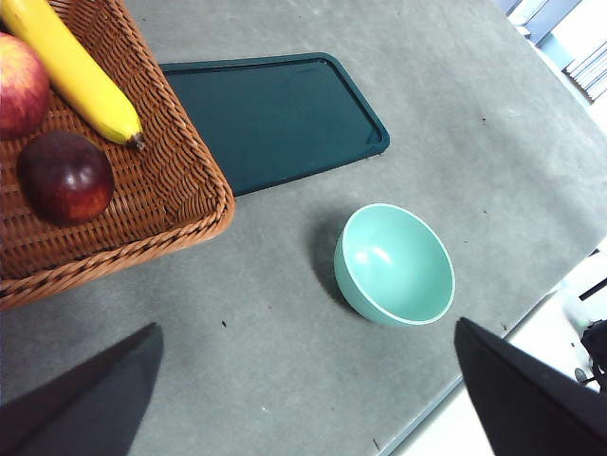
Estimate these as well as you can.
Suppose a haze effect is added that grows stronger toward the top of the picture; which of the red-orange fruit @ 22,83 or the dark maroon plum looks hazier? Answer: The red-orange fruit.
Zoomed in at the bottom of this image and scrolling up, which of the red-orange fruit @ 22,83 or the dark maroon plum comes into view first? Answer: The dark maroon plum.
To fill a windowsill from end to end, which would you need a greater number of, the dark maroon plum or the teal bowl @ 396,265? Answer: The dark maroon plum.
